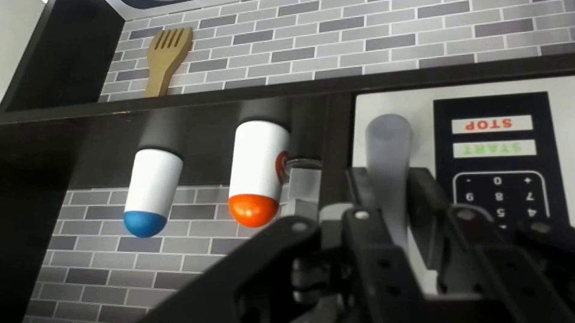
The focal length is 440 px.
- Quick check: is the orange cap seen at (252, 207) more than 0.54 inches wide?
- yes
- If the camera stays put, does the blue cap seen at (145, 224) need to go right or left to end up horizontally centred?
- right
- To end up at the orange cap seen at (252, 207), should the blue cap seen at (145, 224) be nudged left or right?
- right
